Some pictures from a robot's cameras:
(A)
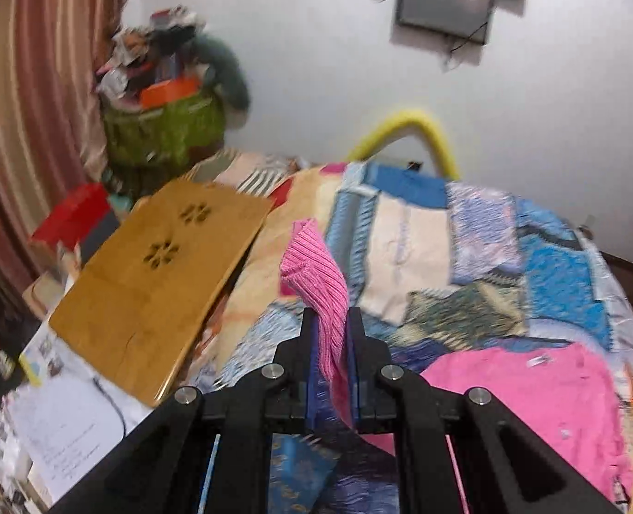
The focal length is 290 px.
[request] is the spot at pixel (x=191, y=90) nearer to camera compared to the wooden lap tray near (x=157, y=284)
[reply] No
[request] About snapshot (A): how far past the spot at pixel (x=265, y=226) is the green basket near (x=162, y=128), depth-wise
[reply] Estimated 43.1 cm.
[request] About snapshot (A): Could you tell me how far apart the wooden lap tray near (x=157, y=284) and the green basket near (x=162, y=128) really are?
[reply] The distance is about 90.5 cm.
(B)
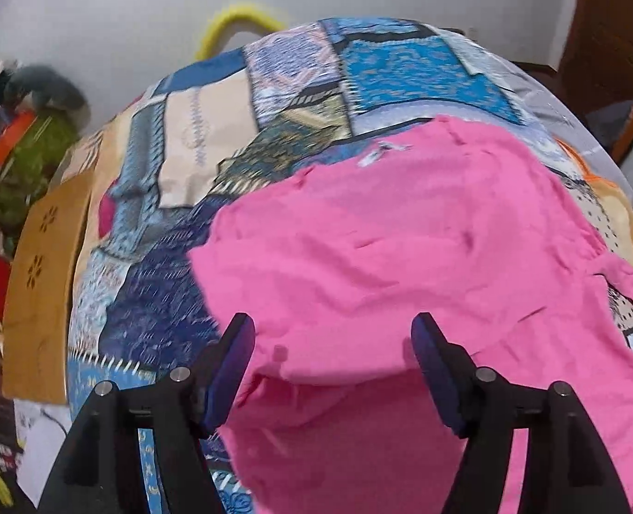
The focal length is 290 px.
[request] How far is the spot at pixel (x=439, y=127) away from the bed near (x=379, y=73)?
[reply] approx 21.2 cm
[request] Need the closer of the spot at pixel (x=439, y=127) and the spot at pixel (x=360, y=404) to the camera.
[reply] The spot at pixel (x=360, y=404), by the look of it.
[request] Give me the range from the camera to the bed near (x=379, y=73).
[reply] I'd say 38.8 cm.
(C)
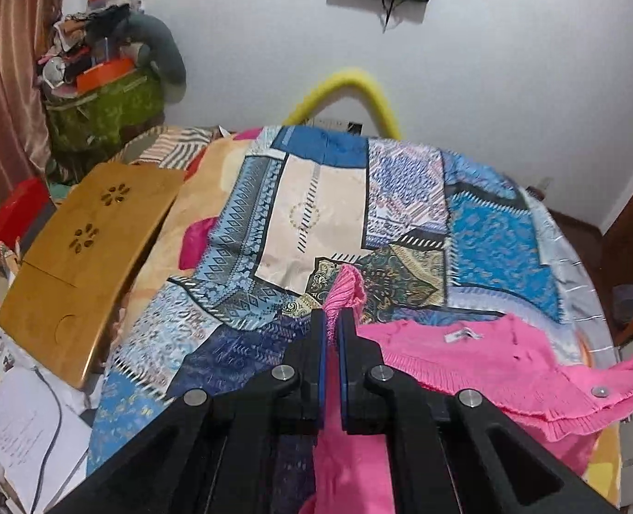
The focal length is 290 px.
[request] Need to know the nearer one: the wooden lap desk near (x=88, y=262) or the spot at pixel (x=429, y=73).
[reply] That's the wooden lap desk near (x=88, y=262).
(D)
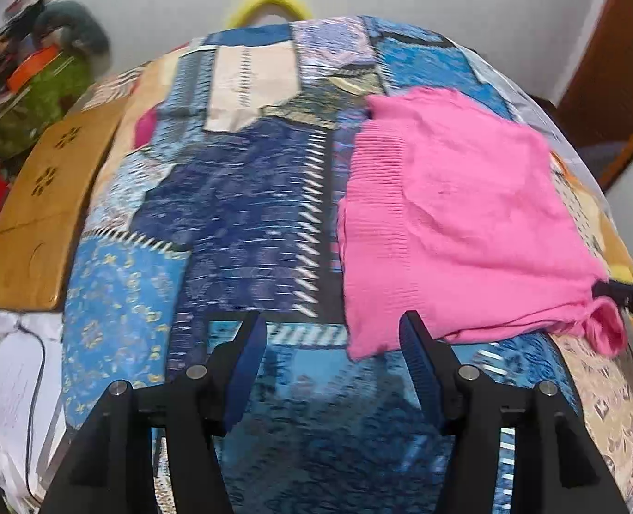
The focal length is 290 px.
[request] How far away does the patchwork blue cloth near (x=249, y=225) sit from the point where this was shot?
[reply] It's about 23.3 cm away.
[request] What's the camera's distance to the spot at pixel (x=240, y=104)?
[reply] Somewhere near 42.9 cm.
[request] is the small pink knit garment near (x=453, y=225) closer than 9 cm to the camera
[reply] No
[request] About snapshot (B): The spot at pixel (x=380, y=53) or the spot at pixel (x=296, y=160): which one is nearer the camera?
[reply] The spot at pixel (x=296, y=160) is nearer the lens.
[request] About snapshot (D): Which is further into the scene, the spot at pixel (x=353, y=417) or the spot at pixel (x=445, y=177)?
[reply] The spot at pixel (x=445, y=177) lies farther out.
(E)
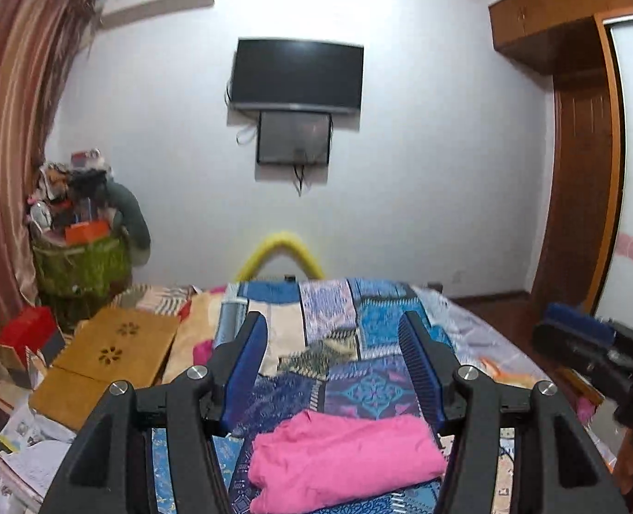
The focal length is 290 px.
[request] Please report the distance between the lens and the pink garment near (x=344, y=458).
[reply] About 31.6 cm from the camera.
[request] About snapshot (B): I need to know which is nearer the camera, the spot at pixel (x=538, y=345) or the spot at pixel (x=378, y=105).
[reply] I'd say the spot at pixel (x=538, y=345).
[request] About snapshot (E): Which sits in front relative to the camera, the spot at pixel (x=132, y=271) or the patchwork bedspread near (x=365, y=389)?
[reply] The patchwork bedspread near (x=365, y=389) is nearer.
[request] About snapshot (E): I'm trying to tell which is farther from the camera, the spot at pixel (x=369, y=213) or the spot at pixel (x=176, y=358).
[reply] I think the spot at pixel (x=369, y=213).
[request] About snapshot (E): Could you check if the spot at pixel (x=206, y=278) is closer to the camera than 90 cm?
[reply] No
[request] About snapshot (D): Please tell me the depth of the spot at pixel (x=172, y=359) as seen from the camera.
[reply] Maybe 19.2 cm.
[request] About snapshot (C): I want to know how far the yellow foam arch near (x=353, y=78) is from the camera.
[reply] Approximately 108.0 cm.
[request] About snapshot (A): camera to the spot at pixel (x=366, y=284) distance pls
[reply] 44.3 cm from the camera.
